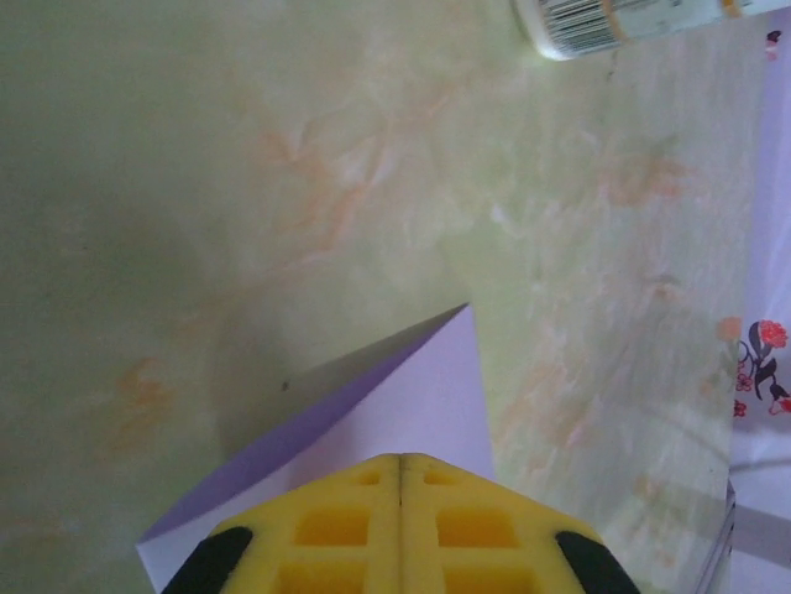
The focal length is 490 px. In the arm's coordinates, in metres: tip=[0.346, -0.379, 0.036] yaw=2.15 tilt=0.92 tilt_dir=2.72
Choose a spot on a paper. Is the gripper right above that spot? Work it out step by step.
Paper: at (418, 401)
Going straight down, the gripper lands at: (338, 426)
Error right in the image ~ 0.027 m
Error up in the image ~ 0.000 m
Image right, in the arm's axes = (cos(yaw), sin(yaw)) = (cos(2.15), sin(2.15)) = (-0.547, 0.837)
Image up, in the arm's axes = (-sin(yaw), cos(yaw)) = (-0.837, -0.547)
Move = error right * image right + error up * image up = 0.027 * (-0.547, 0.837) + 0.000 * (-0.837, -0.547) = (-0.015, 0.023) m
Goal = tip + move = (0.346, -0.379) + (-0.015, 0.023) = (0.331, -0.356) m
Length of the move = sqrt((-0.015)**2 + 0.023**2) = 0.027 m
Lined up (within 0.02 m)? 0.027 >= 0.02, so no
